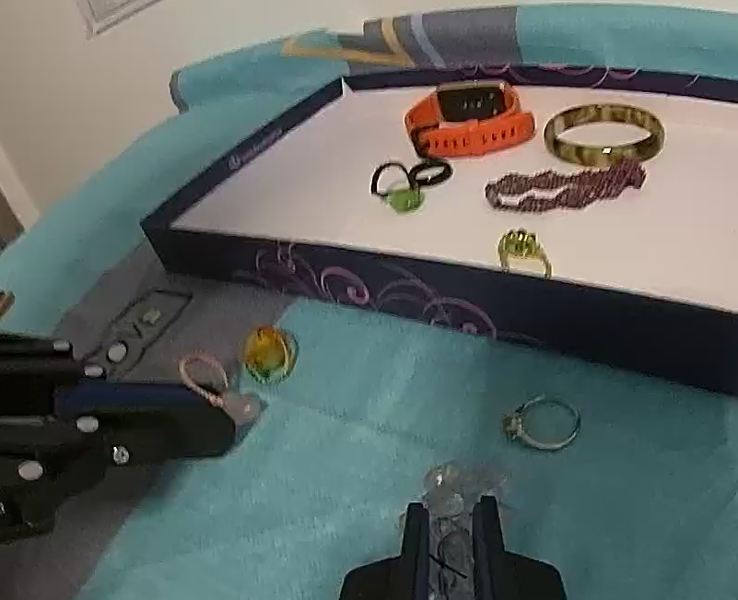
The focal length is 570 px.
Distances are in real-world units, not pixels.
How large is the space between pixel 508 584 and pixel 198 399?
12.6 centimetres

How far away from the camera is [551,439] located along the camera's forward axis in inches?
5.84

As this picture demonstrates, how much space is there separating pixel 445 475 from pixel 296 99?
443 millimetres

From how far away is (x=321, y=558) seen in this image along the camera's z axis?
143 millimetres

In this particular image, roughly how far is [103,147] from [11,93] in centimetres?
37.4

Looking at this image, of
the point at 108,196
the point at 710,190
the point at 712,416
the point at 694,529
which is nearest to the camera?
the point at 694,529

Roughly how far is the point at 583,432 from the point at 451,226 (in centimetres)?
12.1

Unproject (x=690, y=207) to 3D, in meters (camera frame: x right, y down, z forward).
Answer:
(0.131, -0.043, 0.206)

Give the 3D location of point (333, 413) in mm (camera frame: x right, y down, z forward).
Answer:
(-12, 37, 184)

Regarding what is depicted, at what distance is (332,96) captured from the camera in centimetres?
38.1

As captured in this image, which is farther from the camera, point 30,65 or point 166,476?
point 30,65

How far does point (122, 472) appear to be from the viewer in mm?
195

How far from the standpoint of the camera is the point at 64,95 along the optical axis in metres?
0.858

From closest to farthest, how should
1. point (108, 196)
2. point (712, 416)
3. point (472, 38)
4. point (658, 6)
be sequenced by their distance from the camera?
point (712, 416) → point (658, 6) → point (472, 38) → point (108, 196)

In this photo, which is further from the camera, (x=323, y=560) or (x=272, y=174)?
(x=272, y=174)

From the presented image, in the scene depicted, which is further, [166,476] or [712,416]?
[166,476]

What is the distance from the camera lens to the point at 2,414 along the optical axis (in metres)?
0.171

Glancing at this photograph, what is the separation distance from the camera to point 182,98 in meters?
0.630

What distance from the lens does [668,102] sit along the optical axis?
25.8 cm

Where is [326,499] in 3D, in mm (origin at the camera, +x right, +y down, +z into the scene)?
(-13, 58, 158)

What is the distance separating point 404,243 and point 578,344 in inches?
4.03

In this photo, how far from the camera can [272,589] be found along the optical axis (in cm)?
14.0

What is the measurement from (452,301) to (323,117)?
9.20 inches
